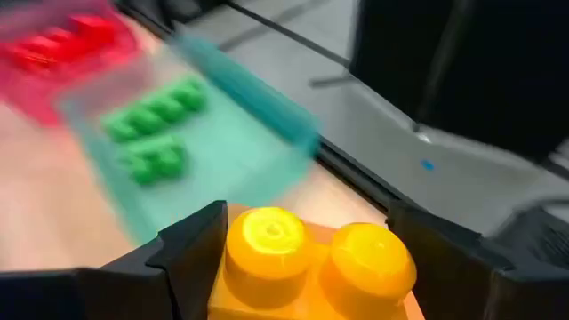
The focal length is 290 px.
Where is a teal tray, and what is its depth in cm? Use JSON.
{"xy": [250, 139], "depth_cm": 35.1}
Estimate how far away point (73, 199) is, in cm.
31.9
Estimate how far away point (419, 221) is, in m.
0.087
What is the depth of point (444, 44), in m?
1.110
